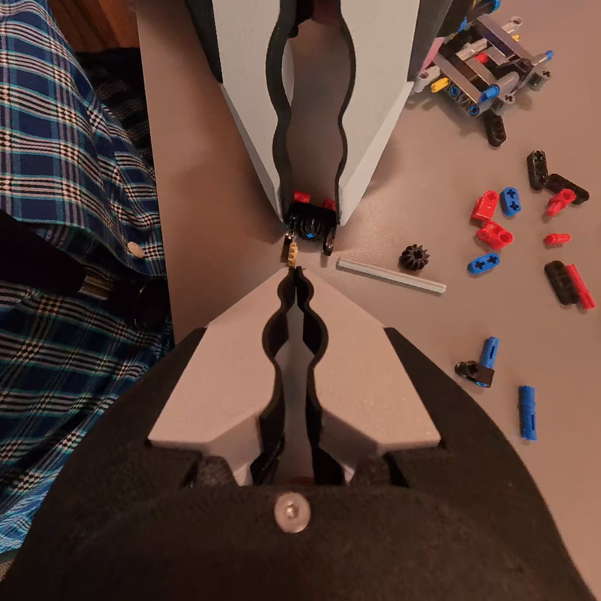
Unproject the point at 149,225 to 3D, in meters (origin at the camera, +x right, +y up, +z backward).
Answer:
(-0.091, 0.045, -0.184)

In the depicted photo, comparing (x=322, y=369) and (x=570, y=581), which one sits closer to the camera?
(x=570, y=581)

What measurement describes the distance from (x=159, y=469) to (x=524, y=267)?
0.187 m

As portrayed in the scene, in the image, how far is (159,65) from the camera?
18.5cm

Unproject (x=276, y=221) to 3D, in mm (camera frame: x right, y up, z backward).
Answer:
(-13, 42, -166)

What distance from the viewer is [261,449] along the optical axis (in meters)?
0.075

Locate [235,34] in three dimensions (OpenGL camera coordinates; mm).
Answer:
(-23, 95, -110)

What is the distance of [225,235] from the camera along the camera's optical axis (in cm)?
16.3

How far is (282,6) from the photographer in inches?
4.04

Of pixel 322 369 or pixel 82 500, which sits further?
pixel 322 369

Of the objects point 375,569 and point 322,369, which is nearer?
point 375,569

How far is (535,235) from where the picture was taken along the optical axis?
169 mm

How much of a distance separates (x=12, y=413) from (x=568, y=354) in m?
0.250

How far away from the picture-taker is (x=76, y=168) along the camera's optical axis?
5.11 inches

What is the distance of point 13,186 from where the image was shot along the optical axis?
0.113 meters

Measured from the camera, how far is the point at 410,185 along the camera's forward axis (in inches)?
6.82

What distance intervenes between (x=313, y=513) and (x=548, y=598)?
1.29 inches

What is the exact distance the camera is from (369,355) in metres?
0.086

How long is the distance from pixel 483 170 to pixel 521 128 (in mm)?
39

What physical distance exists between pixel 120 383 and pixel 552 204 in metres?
0.256

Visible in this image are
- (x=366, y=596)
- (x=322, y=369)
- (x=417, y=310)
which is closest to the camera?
(x=366, y=596)

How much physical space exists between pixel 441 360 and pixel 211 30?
16.8 cm

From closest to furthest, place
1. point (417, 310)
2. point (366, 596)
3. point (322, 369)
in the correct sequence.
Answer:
point (366, 596) < point (322, 369) < point (417, 310)
